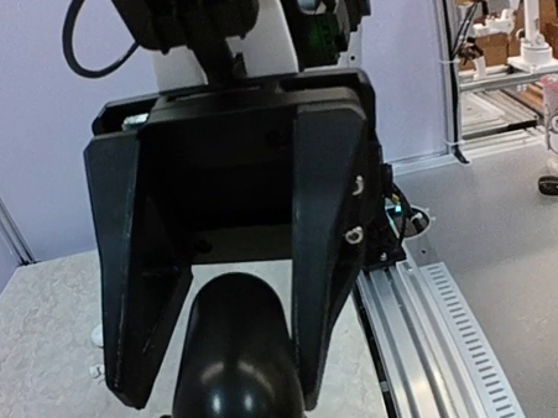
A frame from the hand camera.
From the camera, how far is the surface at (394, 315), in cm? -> That's 52.4 cm.
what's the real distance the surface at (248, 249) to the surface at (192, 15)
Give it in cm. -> Looks like 8.9 cm.
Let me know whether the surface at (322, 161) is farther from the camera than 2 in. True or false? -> true
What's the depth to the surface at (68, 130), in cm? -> I'd estimate 77.2 cm.
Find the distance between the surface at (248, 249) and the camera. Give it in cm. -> Estimated at 16.0 cm.
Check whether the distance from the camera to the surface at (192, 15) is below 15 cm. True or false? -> true
